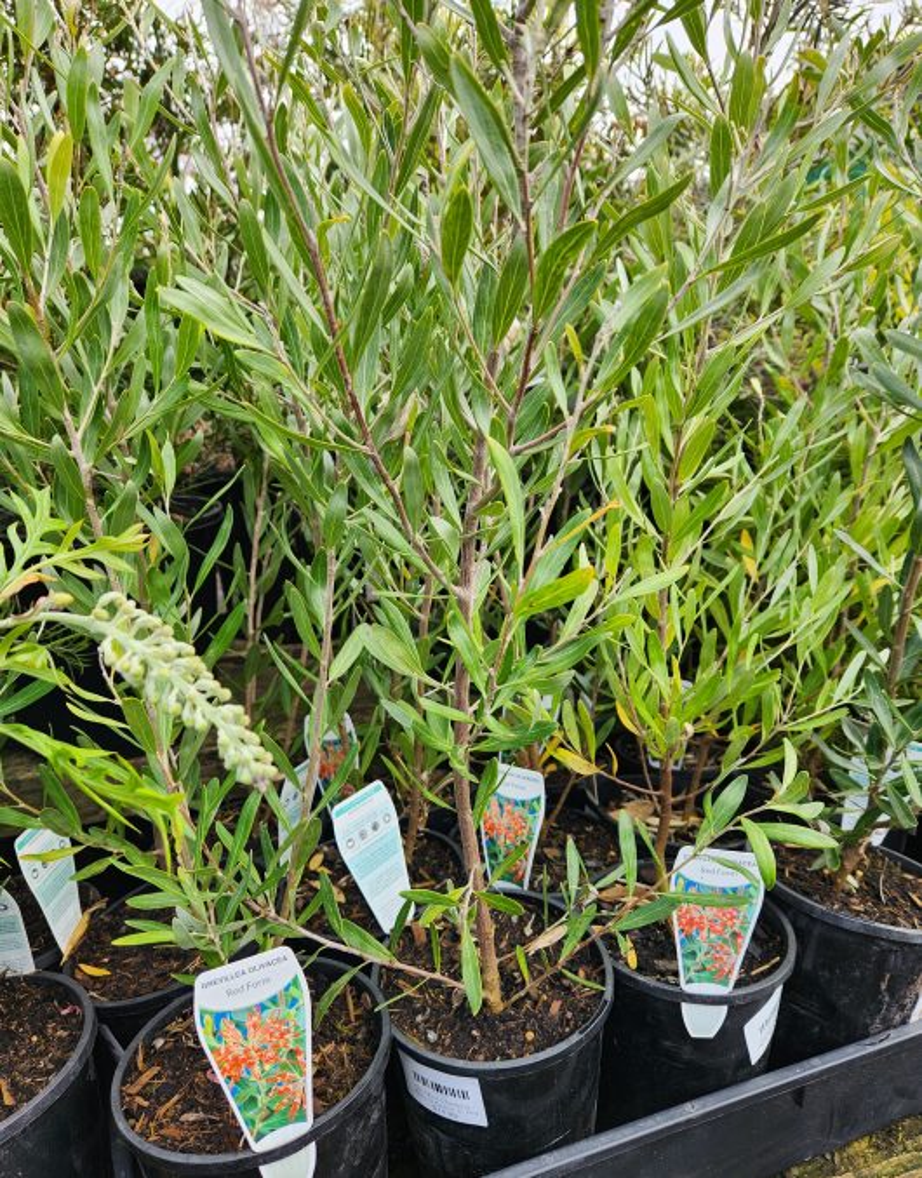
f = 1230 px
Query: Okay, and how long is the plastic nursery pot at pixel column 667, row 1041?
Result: About 162 mm.
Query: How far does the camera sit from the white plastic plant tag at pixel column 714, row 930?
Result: About 788 mm.
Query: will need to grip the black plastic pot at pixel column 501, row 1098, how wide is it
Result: About 125 mm.
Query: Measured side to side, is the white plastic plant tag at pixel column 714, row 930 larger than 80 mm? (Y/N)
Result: N.
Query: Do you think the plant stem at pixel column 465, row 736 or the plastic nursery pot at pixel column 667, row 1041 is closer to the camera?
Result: The plant stem.
